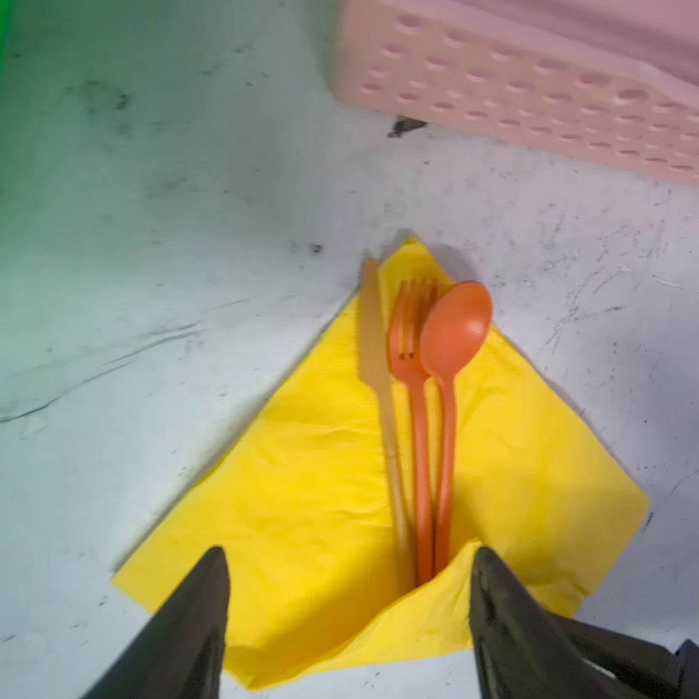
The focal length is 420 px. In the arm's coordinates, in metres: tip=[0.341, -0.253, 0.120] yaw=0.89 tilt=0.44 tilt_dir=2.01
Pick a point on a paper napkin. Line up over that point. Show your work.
Paper napkin: pixel (316, 484)
Spot straight below the gripper: (305, 439)
Gap right in the image ≈ 0.005 m
Gap up in the image ≈ -0.020 m
Image right, in the arm's axes = (cos(yaw), sin(yaw)) = (cos(0.89), sin(0.89)) = (0.629, 0.777)
Image up, in the arm's axes = (-sin(yaw), cos(yaw)) = (-0.777, 0.629)
Move = gap right × image right + gap up × image up = 0.005 × (0.629, 0.777) + (-0.020) × (-0.777, 0.629) = (0.019, -0.009) m
New position = tip + move = (0.341, -0.253) + (0.019, -0.009) = (0.360, -0.262) m
Distance to move = √(0.019² + (-0.009)²) = 0.021 m
Lined up to begin with (within 0.02 m)? 0.021 ≥ 0.02, so no
